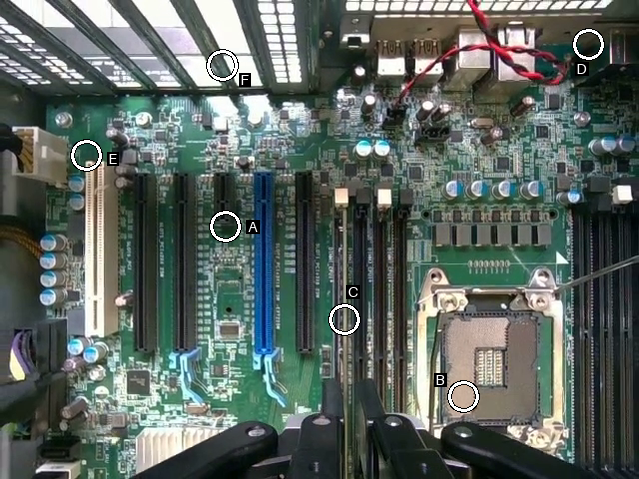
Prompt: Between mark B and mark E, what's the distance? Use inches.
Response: ~9 in

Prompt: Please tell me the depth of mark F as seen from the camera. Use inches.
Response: ~7 in

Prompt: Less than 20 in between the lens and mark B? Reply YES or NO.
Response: YES

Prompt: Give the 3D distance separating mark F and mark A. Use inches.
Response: ~3 in

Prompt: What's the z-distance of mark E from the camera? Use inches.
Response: ~8 in

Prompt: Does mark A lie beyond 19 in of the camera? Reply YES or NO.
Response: NO

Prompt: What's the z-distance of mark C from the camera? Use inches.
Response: ~8 in

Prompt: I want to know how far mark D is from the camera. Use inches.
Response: ~7 in

